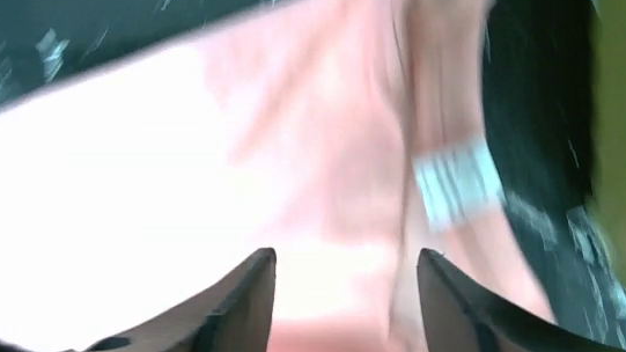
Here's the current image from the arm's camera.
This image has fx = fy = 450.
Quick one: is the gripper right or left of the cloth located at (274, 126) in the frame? right
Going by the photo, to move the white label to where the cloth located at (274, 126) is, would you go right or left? left
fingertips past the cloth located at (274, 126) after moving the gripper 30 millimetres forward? No
